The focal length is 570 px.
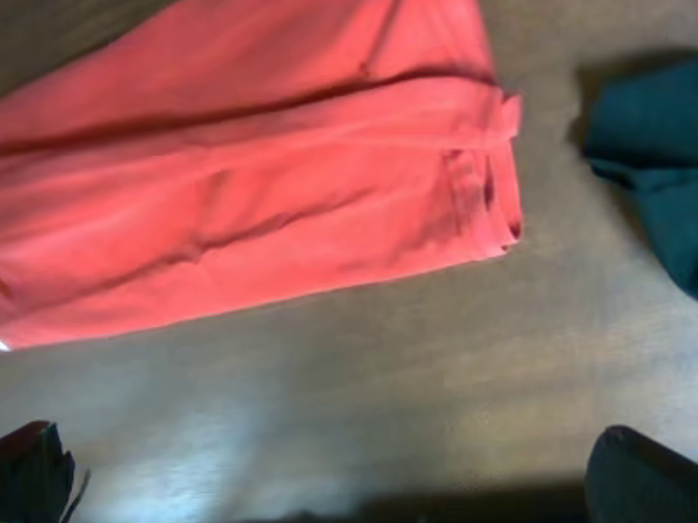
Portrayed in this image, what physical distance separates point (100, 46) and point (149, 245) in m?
0.121

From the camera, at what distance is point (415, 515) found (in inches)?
13.21

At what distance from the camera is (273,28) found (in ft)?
0.936

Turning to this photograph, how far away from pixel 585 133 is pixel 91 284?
296mm

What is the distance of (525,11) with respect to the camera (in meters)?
0.249

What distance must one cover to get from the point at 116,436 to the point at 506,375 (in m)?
0.277

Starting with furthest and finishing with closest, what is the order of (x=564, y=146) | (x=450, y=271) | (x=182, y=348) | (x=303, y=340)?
(x=182, y=348), (x=303, y=340), (x=450, y=271), (x=564, y=146)

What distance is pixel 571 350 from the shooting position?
281 millimetres

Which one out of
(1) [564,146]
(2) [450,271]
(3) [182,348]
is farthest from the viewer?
(3) [182,348]

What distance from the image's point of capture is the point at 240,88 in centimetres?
29.4

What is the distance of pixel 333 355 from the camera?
326 mm

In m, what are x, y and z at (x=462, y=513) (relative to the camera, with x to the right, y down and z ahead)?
(0.064, 0.142, 0.325)

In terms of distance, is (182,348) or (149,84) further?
(182,348)

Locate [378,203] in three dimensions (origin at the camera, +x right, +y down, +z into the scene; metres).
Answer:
(0.015, -0.029, 0.288)

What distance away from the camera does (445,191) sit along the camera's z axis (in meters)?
0.277

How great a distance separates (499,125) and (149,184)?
0.616ft

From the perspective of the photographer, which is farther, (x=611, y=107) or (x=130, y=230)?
(x=130, y=230)

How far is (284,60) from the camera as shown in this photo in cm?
28.6

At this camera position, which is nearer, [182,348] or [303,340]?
[303,340]

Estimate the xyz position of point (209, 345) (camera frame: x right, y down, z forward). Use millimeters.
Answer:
(-88, 52, 353)

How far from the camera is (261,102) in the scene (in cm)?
29.1

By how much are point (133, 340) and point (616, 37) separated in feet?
1.062

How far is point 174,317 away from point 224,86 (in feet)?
0.475
